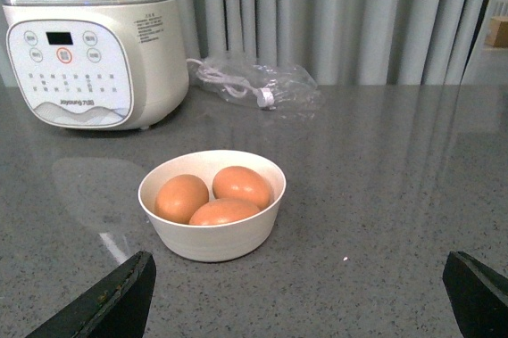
[request] For this image, determine the depth of the white machine located at [95, 44].
[reply] 40.0 cm
[request] Do you know how wide the white bowl located at [206, 243] is?
[reply] 10.3 cm
[request] I'd like to know the distance between the egg located at [240, 182] and the white bowl located at [206, 243].
[reply] 6.8 cm
[request] Estimate how far from the lens the egg located at [240, 182] is.
[reply] 29.7 cm
